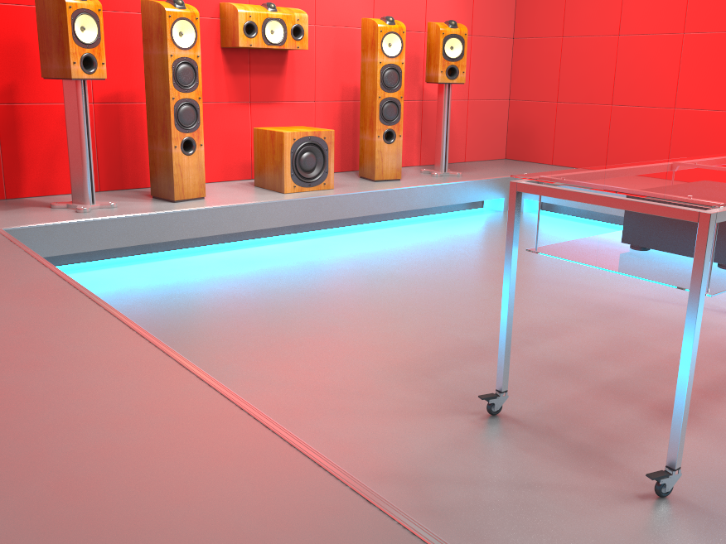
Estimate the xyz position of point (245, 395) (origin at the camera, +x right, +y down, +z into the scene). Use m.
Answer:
(-0.35, 0.37, 2.21)

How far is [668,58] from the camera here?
5059 millimetres

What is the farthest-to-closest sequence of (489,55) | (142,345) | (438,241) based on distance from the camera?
(489,55)
(438,241)
(142,345)

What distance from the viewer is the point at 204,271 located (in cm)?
357

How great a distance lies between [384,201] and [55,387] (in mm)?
3099

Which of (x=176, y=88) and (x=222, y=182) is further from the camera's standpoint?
(x=222, y=182)

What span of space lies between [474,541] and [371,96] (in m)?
3.64

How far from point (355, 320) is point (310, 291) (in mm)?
425

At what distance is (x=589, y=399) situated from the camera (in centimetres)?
223

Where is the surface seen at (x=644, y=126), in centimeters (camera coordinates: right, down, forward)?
(203, -105, 528)

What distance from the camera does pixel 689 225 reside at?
190cm

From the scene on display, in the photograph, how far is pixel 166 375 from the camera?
1726mm

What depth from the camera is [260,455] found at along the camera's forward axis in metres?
1.38

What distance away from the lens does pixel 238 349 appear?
2.57m

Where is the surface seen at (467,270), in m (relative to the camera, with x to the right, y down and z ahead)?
(0.52, -0.01, 3.67)

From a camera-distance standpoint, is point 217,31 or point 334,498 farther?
point 217,31

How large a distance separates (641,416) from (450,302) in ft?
3.76

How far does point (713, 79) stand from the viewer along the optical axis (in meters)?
4.84

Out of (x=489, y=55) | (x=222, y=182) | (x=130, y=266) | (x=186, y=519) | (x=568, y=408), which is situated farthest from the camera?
(x=489, y=55)

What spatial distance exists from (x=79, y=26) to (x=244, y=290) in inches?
59.4

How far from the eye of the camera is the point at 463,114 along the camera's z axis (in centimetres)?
592

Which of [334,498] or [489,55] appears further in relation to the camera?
[489,55]

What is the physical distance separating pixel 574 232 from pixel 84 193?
289 cm
